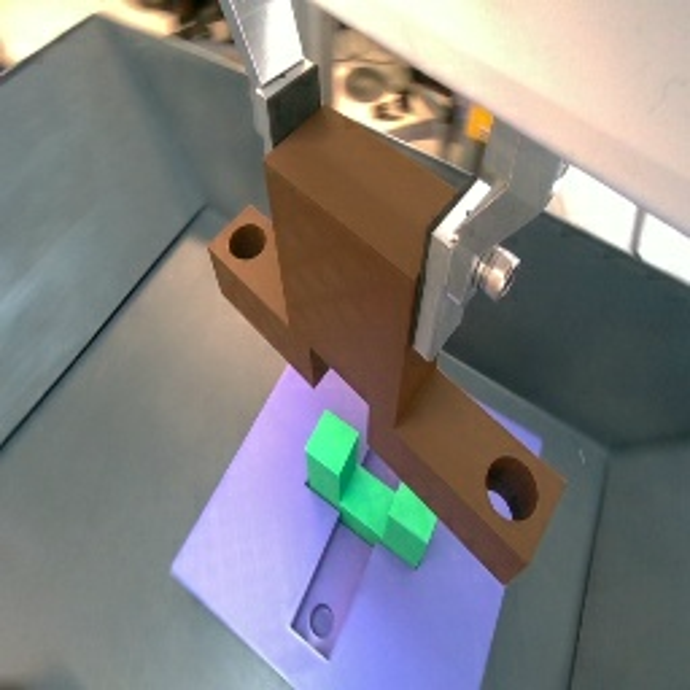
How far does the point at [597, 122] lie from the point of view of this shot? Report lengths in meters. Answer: Approx. 0.062 meters.
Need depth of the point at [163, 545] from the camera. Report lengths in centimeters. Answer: Approx. 38.6 centimeters.
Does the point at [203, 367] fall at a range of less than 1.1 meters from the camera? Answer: Yes.
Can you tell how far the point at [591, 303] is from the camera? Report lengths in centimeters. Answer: Approx. 37.3 centimeters.
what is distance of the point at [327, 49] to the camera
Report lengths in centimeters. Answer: Approx. 45.0 centimeters.
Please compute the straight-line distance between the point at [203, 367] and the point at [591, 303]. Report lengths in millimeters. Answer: Approx. 390 millimeters.
